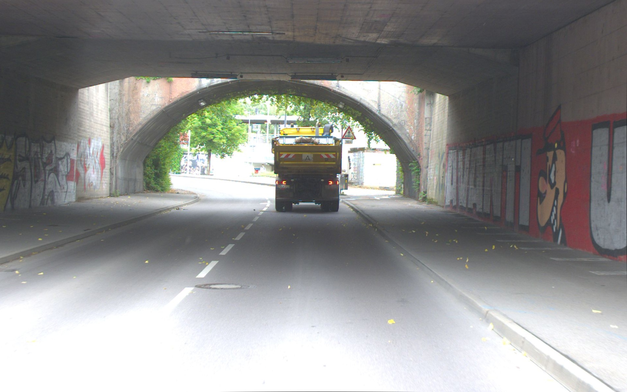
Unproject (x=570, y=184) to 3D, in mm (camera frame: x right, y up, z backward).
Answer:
(5476, 171, -23691)

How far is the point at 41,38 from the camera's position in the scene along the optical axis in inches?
1105

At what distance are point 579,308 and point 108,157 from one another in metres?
37.1

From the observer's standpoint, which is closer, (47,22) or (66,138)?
(47,22)

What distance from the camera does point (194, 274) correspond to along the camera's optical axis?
1742cm

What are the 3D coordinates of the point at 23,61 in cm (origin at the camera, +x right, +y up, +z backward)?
(-789, 356, -3066)

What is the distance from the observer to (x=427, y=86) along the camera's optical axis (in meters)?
42.0

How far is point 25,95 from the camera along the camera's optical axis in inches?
1301

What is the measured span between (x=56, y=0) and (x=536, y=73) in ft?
40.7

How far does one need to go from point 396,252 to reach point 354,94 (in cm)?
2899

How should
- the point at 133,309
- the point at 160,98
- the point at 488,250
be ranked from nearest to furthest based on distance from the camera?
1. the point at 133,309
2. the point at 488,250
3. the point at 160,98

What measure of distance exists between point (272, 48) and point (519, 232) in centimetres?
807

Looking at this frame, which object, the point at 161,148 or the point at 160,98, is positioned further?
the point at 161,148

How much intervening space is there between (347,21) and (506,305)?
38.8 ft

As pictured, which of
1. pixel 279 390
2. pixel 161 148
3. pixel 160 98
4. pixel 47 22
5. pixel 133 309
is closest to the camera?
pixel 279 390

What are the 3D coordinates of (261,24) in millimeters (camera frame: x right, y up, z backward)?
(-1084, 3616, -24254)

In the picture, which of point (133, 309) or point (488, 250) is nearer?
point (133, 309)

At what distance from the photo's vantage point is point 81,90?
133 ft

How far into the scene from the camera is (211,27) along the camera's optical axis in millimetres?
25042

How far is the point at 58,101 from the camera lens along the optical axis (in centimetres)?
3708

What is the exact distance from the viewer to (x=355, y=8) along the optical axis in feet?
70.3

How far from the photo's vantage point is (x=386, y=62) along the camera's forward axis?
33894mm

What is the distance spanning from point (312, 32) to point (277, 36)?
1270 millimetres
